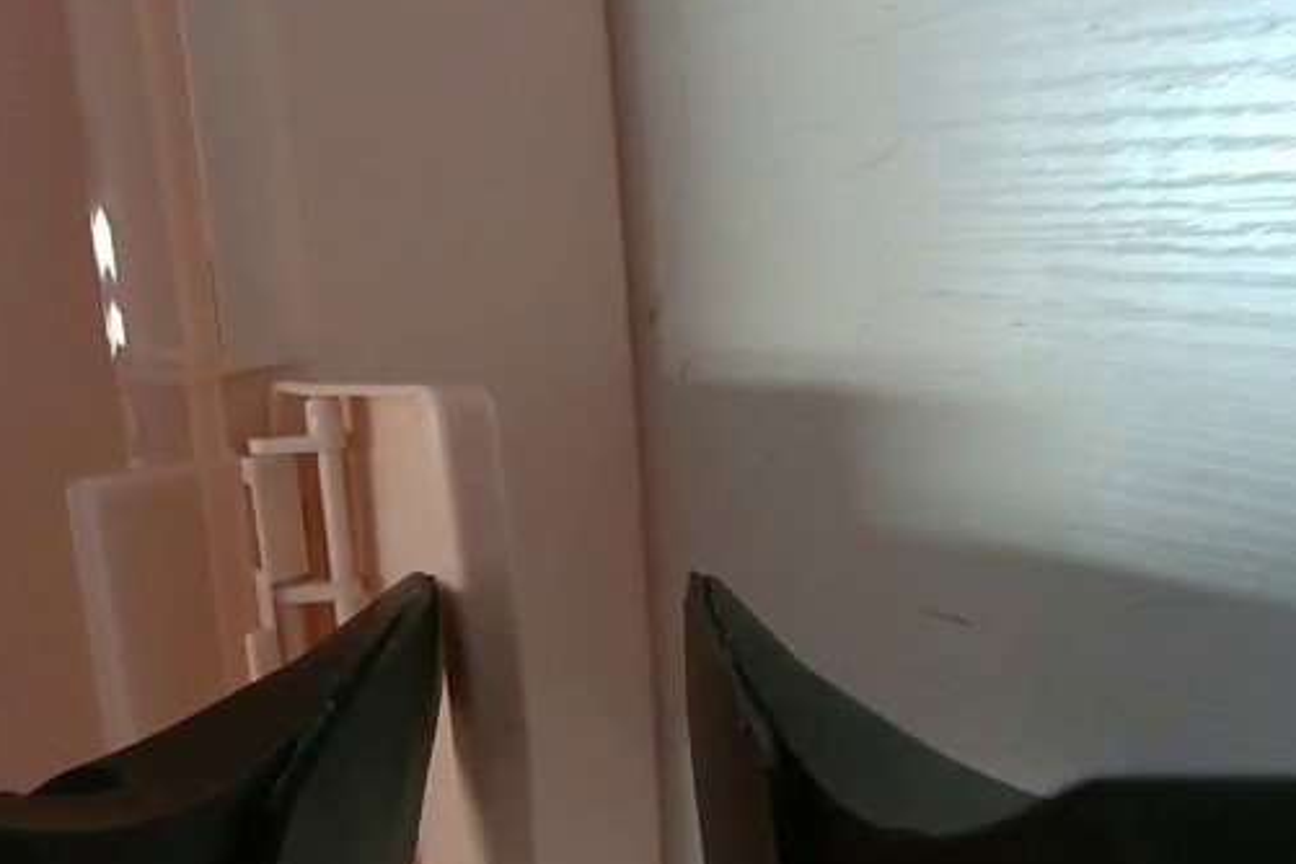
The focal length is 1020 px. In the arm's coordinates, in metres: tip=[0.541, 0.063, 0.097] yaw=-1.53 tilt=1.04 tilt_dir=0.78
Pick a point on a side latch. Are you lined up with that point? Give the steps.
Side latch: pixel (389, 495)
Where the gripper would land, going straight down: (565, 596)
Gap right in the image ≈ -0.024 m
Gap up in the image ≈ 0.013 m
Image right, in the arm's axes = (cos(yaw), sin(yaw)) = (cos(-1.53), sin(-1.53)) = (0.041, -0.999)
Image up, in the arm's axes = (-sin(yaw), cos(yaw)) = (0.999, 0.041)
Move = gap right × image right + gap up × image up = -0.024 × (0.041, -0.999) + 0.013 × (0.999, 0.041) = (0.012, 0.025) m
Goal = tip + move = (0.541, 0.063) + (0.012, 0.025) = (0.553, 0.088) m
Distance to move = √(0.012² + 0.025²) = 0.028 m
Lined up (within 0.02 m)? 0.028 ≥ 0.02, so no
